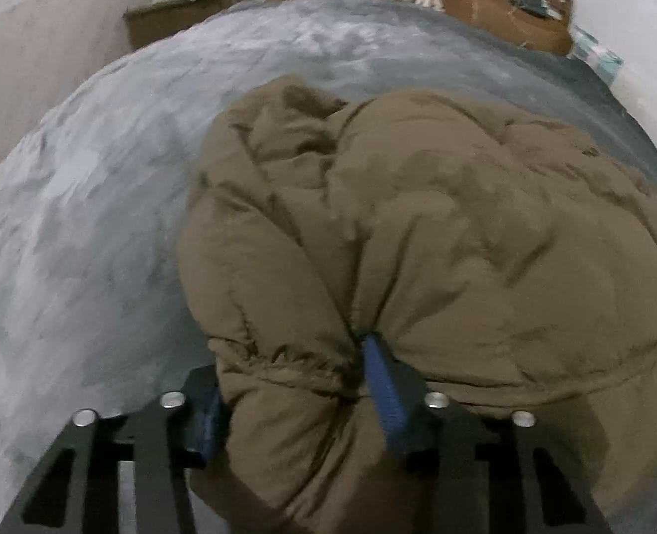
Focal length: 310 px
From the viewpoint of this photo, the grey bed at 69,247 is 0.179 m away.
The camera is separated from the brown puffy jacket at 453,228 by 0.109 m.
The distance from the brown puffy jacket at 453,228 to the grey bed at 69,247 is 0.260 m.
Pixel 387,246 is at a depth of 0.113 m.
